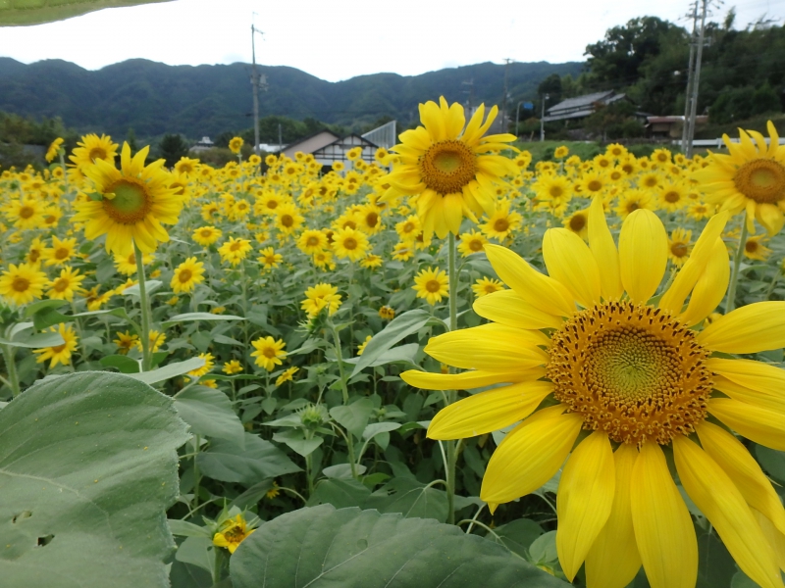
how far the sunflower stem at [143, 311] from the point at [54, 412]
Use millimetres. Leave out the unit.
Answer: 657
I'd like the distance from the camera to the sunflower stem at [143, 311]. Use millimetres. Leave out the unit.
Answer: 1098
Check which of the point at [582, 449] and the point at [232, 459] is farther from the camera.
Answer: point at [232, 459]
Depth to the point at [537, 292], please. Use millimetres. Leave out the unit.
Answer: 650
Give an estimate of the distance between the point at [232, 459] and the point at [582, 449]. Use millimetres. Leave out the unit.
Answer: 610
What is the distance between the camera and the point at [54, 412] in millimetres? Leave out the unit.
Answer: 464
